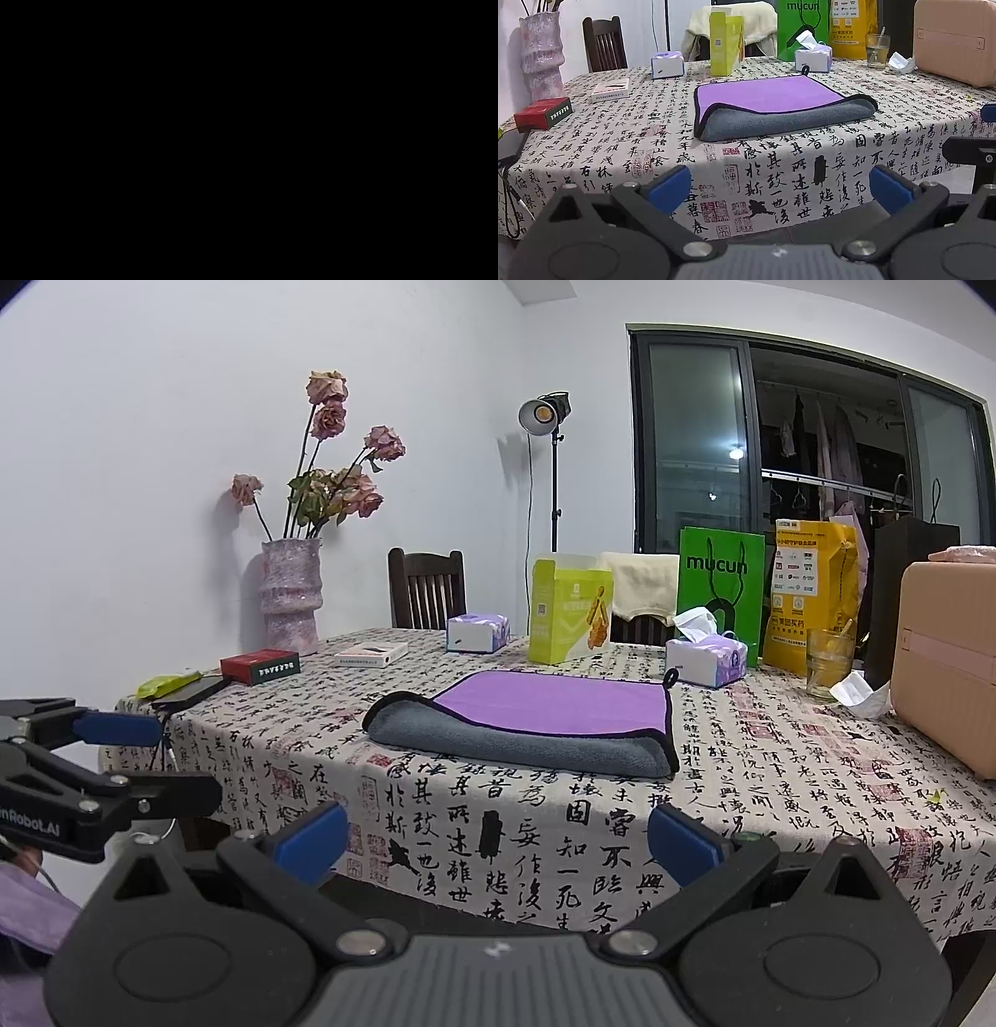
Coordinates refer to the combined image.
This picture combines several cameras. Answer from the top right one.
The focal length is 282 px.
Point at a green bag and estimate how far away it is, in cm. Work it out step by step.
Location: (801, 21)
Opposite edges: (778, 23), (829, 23)
Size in pixels = 829 - 778 = 51 px
True size: about 18.8 cm
Distance from the camera = focal length * true size / size in pixels = 282 * 18.8 / 51 = 104.0 cm
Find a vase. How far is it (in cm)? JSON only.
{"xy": [542, 51], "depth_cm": 50.8}
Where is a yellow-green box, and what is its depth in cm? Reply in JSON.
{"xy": [726, 43], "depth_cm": 76.5}
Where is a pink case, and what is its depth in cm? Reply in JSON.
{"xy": [963, 39], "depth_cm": 62.7}
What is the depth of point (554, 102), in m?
0.46
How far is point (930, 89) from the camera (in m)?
0.63
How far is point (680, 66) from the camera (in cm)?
79.9
